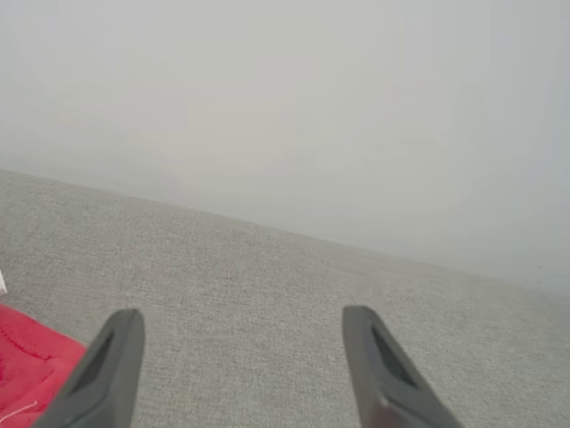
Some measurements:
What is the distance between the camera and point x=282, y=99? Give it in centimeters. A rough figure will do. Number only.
54
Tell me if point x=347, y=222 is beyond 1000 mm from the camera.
Nope.
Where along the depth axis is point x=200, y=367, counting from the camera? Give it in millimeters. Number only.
268
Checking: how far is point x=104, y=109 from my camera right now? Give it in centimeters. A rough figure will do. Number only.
52
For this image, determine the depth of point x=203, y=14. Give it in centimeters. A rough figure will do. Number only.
49
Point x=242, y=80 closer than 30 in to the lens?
Yep.
